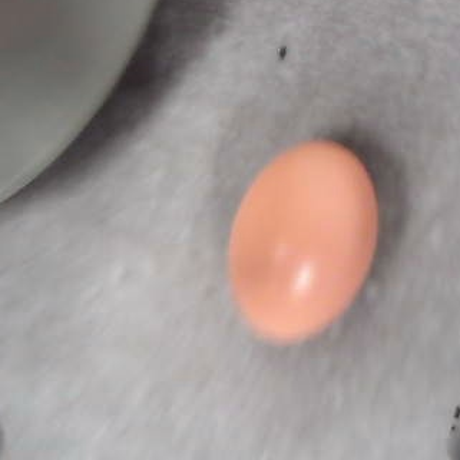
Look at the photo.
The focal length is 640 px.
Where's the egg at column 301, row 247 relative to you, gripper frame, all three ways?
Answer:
0.02 m to the right, 0.02 m up and 0.06 m forward
